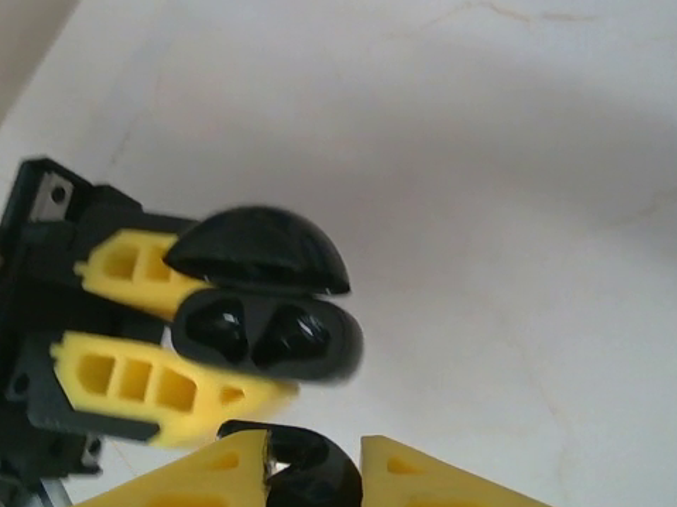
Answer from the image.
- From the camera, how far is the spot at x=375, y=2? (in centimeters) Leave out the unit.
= 35.9
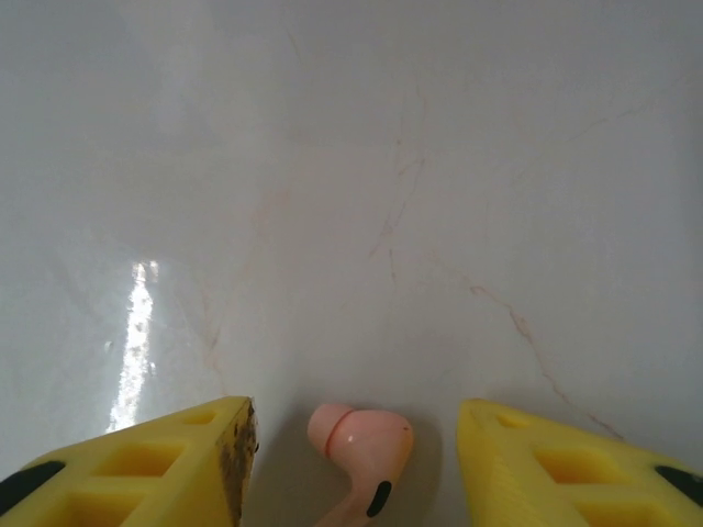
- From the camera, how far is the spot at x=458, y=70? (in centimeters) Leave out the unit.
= 11.5
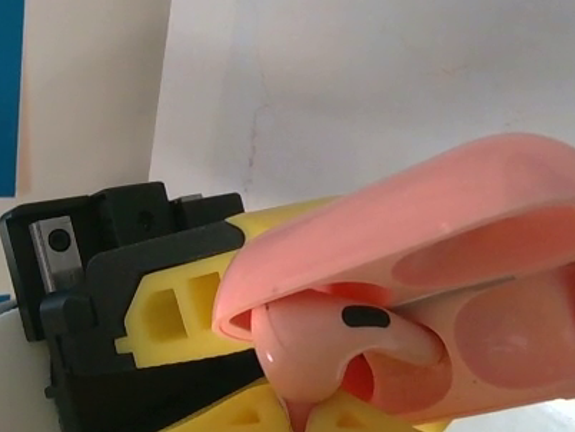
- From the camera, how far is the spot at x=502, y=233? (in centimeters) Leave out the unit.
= 7.3
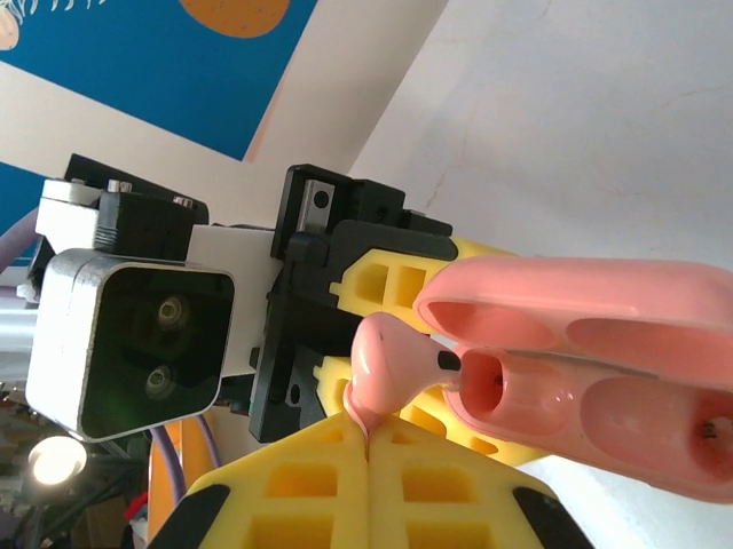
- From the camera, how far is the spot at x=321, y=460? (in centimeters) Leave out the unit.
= 7.1
